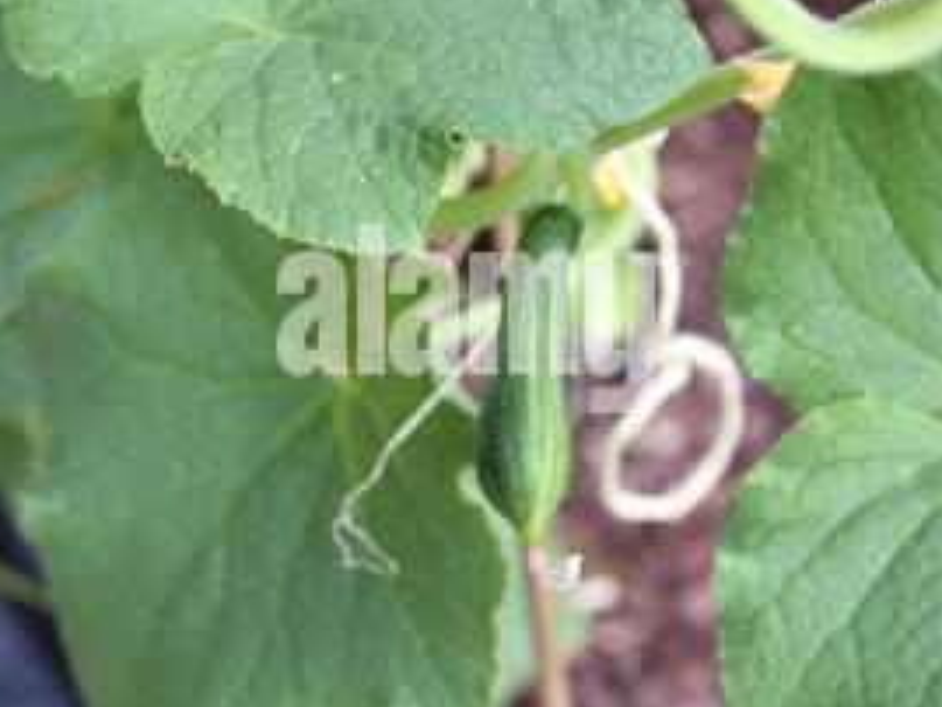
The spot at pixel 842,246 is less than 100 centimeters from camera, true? Yes
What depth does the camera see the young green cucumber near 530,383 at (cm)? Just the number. 66.2
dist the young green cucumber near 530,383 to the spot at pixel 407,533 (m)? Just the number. 0.103
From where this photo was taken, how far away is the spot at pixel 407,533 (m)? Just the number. 0.753
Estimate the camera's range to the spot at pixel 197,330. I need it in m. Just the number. 0.802
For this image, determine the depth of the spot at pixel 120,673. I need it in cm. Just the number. 83.2
